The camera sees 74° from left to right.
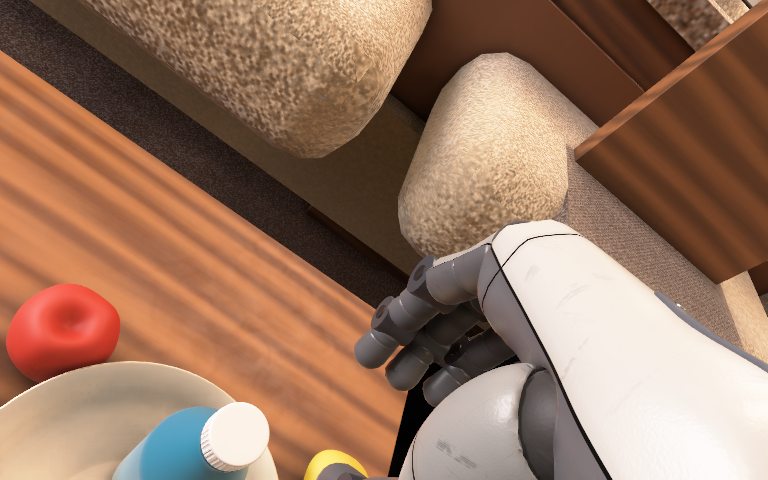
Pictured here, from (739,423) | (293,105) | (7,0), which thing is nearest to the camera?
(739,423)

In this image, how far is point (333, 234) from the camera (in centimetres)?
138.1

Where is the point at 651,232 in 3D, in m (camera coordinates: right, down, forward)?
(0.446, -0.013, 0.855)

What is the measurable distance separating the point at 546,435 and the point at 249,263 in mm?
560

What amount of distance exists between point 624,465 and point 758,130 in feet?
2.77

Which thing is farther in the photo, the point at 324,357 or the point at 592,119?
the point at 592,119

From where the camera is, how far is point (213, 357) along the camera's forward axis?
526mm

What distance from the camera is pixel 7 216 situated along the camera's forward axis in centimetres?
48.2

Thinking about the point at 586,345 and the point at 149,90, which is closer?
the point at 586,345

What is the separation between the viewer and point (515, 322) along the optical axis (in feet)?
0.37

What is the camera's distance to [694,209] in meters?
0.82

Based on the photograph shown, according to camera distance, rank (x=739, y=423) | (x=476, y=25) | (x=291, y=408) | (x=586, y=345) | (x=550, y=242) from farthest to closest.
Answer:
(x=476, y=25) → (x=291, y=408) → (x=550, y=242) → (x=586, y=345) → (x=739, y=423)

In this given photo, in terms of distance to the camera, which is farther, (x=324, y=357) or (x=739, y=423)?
(x=324, y=357)

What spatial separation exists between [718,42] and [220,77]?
0.66 m

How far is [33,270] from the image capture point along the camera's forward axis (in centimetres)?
47.0

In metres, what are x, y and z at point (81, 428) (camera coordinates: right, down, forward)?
(-0.243, 0.152, 0.412)

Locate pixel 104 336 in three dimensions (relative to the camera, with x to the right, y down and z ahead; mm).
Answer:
(-223, 77, 410)

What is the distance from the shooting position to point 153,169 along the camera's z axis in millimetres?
608

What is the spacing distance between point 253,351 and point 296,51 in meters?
0.36

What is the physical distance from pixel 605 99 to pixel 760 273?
1.821 feet

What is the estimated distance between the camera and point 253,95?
66.7 centimetres

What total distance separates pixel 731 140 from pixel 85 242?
33.38 inches

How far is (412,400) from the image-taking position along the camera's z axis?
1.11 meters
